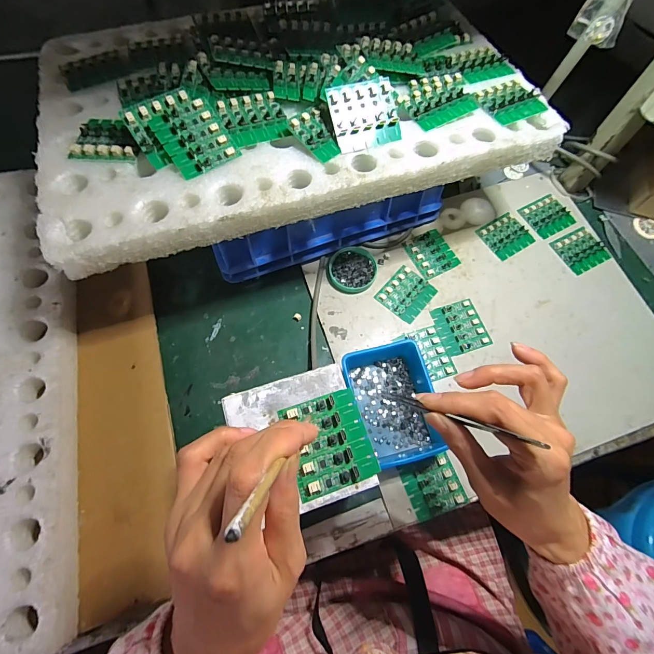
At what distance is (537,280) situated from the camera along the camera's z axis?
0.508 metres

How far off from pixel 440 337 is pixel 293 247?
0.232m

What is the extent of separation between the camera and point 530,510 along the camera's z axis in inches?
8.82

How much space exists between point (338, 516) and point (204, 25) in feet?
1.981

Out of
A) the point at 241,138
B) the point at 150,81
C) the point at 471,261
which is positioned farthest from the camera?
the point at 471,261

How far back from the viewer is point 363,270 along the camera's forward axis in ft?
1.629

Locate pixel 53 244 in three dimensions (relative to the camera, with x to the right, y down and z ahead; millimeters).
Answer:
(-244, -75, 319)

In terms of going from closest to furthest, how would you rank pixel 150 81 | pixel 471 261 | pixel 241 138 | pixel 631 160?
pixel 241 138
pixel 150 81
pixel 471 261
pixel 631 160

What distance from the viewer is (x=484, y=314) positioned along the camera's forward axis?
1.600 feet

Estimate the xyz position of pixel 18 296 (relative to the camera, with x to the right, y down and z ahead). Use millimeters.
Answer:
(-365, -37, 426)

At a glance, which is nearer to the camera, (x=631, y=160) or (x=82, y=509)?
(x=82, y=509)

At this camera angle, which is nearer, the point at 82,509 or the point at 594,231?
the point at 82,509

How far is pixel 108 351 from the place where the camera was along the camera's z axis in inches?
17.37

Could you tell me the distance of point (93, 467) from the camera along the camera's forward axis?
390mm

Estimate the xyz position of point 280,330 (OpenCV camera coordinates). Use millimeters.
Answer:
(-62, 4, 477)

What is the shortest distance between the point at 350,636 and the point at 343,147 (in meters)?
0.525

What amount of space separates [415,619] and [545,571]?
203 millimetres

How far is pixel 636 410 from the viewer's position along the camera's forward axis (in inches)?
17.27

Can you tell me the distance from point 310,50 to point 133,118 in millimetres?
225

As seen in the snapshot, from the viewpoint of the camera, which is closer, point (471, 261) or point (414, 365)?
point (414, 365)

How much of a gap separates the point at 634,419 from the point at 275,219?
49.2 centimetres

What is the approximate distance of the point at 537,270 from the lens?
51.5cm

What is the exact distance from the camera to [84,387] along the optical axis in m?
0.422
